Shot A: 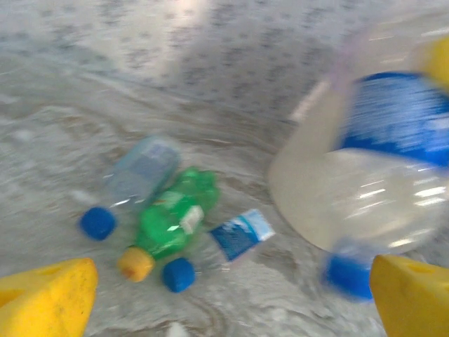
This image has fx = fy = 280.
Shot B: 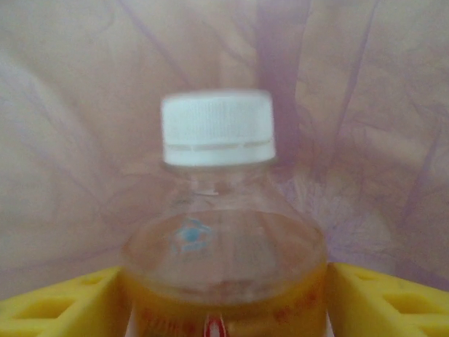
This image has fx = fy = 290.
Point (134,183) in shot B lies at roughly 18 centimeters from the camera.
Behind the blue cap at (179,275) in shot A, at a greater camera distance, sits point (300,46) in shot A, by 32 centimeters.
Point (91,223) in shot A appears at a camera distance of 26 centimeters.
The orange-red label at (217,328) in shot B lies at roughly 7 centimeters from the camera.
